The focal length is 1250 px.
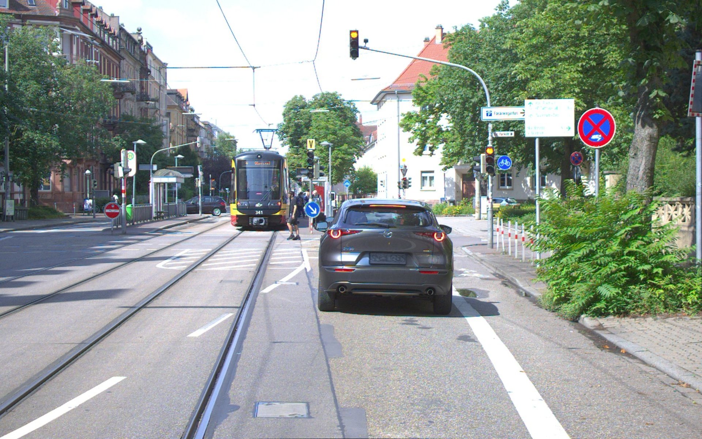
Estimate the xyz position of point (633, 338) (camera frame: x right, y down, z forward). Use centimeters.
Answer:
(335, 144, 1473)

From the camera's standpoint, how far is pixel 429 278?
15936 mm

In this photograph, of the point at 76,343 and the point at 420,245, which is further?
the point at 420,245

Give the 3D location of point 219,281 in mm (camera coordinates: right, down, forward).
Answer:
(-2293, 1160, 22157)

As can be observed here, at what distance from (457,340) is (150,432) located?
20.3ft

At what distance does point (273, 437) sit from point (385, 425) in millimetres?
927

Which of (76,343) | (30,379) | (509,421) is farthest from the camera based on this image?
(76,343)

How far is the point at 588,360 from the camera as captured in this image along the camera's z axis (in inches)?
493

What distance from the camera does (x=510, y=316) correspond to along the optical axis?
55.9 ft

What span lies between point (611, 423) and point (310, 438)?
2365 millimetres

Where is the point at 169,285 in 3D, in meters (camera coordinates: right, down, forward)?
(-3.02, 1.18, 21.16)

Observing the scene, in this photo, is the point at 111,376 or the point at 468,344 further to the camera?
the point at 468,344

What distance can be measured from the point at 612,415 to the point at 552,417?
56 cm

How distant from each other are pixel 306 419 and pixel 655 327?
791 cm

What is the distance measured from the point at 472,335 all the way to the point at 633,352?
1.86m

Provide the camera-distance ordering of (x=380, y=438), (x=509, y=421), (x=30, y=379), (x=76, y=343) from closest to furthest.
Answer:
(x=380, y=438) < (x=509, y=421) < (x=30, y=379) < (x=76, y=343)

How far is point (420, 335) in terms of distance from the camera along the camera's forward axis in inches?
560

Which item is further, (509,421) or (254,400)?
(254,400)

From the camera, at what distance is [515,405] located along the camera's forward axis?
375 inches

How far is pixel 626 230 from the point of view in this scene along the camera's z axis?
17866 mm

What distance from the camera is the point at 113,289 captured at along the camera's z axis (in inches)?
807

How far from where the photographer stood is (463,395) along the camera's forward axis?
9908 mm

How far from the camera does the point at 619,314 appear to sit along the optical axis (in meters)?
16.2
